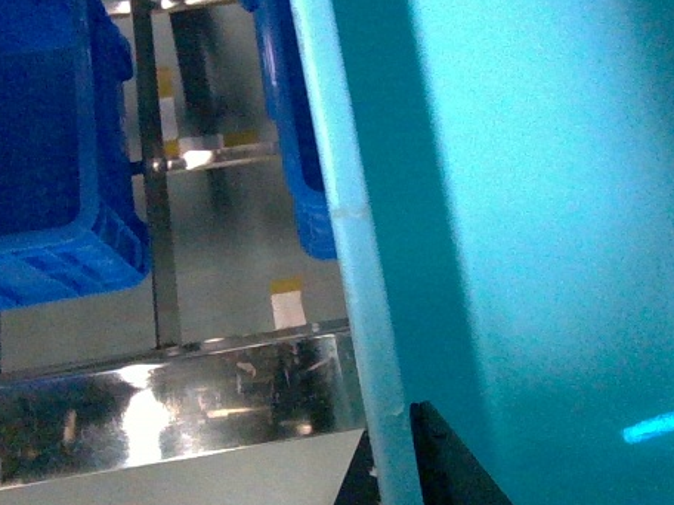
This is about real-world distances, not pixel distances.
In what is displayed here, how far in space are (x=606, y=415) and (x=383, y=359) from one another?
0.357ft

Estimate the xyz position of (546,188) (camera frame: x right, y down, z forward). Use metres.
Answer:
(0.057, -0.017, 0.162)

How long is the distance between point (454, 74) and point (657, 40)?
0.060 m

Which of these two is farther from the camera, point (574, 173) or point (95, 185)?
point (95, 185)

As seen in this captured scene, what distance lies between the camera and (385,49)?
0.162m

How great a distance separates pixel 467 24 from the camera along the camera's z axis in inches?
6.49

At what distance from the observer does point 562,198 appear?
163 mm

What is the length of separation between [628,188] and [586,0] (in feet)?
0.176

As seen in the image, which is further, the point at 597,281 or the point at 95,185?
the point at 95,185

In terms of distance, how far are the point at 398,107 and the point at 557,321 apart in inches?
2.83

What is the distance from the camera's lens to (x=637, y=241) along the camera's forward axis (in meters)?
0.164

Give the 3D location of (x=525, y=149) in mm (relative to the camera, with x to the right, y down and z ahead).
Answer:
(51, -28, 163)

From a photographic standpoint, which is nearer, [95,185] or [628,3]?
[628,3]

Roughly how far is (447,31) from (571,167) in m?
0.050

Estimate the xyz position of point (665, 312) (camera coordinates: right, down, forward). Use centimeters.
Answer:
(9.1, 1.7, 16.3)

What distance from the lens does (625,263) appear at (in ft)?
0.535

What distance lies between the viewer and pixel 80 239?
47.4cm

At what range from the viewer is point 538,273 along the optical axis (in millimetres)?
160

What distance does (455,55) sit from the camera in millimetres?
164

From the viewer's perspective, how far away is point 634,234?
0.164m

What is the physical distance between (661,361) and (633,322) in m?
0.014
